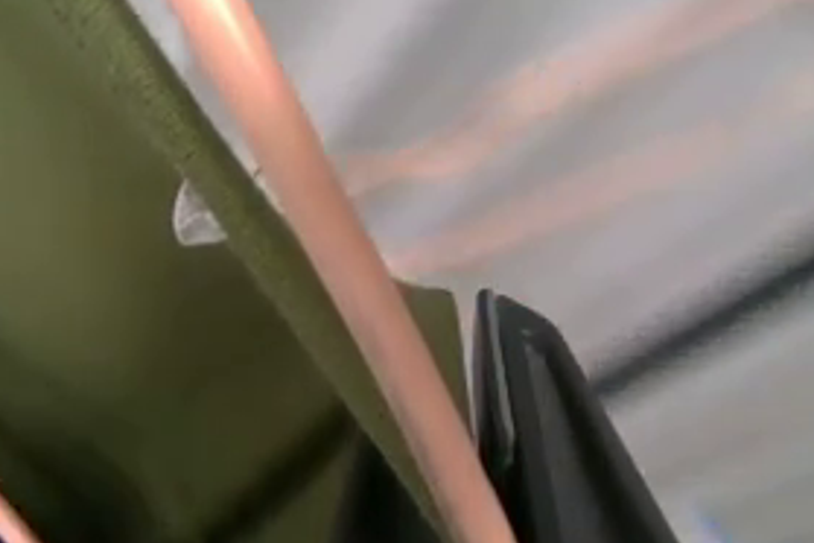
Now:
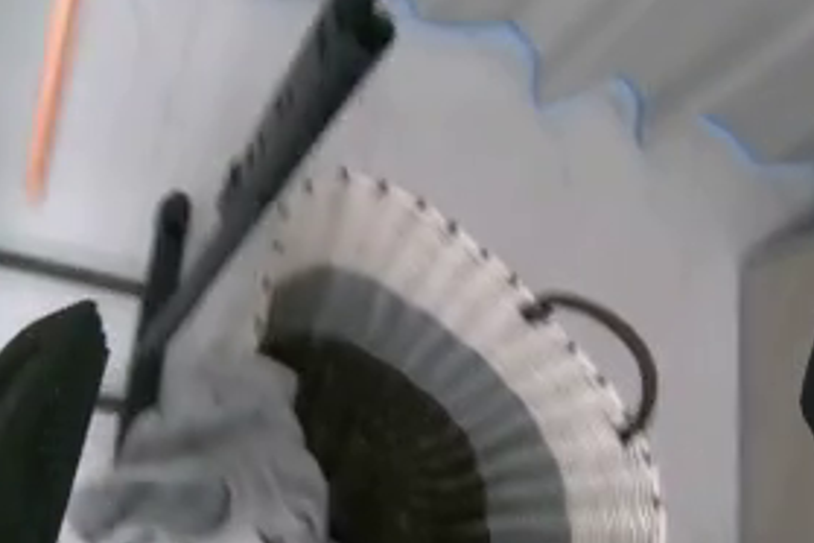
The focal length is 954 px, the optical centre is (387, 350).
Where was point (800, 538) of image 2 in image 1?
out of view
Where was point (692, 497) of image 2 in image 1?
out of view
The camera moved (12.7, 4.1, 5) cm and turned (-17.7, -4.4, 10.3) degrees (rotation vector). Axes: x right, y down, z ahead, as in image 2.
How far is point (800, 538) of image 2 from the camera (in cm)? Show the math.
In image 1: out of view, so can't triangulate
Depth by eye ≈ 131.7 cm
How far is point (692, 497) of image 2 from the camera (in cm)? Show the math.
In image 1: out of view, so can't triangulate
Depth by eye ≈ 138.3 cm
